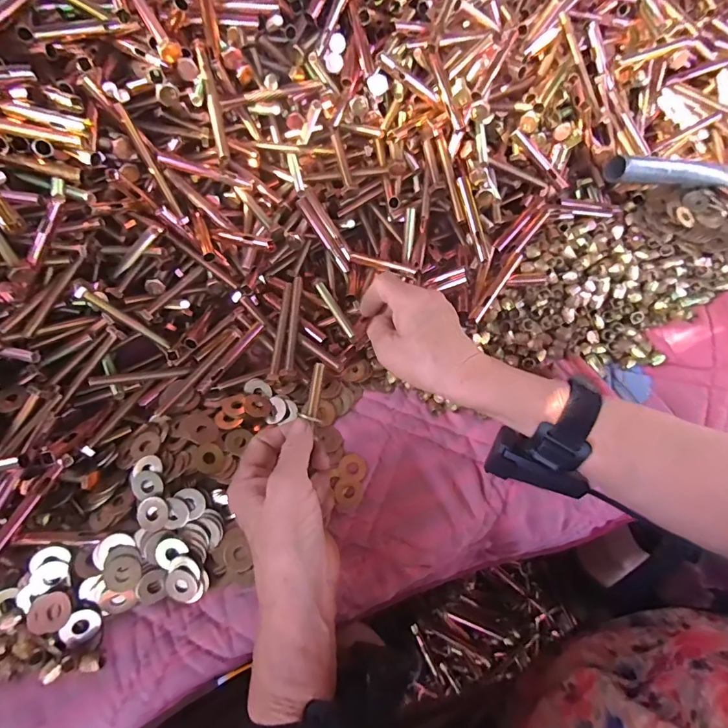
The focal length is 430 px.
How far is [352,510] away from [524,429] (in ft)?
0.494

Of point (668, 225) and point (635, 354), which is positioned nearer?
point (635, 354)

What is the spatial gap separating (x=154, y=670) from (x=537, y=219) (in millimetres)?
497

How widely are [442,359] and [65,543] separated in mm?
307

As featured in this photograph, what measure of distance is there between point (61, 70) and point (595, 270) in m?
0.522

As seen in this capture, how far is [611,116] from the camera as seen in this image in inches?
19.35

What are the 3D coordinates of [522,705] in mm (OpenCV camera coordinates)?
(136, 293, 369)

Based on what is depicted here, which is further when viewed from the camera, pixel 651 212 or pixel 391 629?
pixel 391 629

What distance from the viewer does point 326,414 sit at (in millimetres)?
394

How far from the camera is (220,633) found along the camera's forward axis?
0.311 m

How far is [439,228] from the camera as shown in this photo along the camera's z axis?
477 mm

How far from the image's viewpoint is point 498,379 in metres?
0.309

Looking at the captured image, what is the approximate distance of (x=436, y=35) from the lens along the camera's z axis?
1.337 feet

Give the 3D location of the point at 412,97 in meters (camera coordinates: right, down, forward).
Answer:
(0.047, -0.261, 0.421)

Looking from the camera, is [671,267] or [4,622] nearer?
[4,622]

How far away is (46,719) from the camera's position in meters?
0.289

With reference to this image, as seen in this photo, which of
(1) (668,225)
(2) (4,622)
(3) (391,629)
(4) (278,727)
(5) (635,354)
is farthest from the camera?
(3) (391,629)

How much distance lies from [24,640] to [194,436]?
6.82 inches

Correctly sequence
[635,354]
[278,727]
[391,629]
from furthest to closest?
[391,629], [635,354], [278,727]

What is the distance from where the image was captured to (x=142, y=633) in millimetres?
311

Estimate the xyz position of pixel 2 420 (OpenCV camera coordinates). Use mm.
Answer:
(-305, 47, 362)

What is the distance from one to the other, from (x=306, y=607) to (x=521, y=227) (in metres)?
0.381

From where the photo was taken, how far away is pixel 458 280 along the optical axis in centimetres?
39.7
